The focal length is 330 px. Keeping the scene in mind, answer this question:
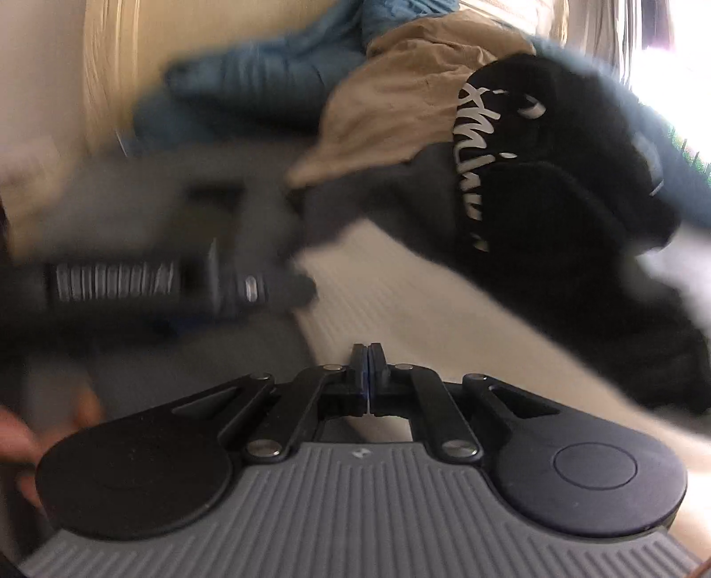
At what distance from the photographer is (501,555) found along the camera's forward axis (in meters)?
0.03

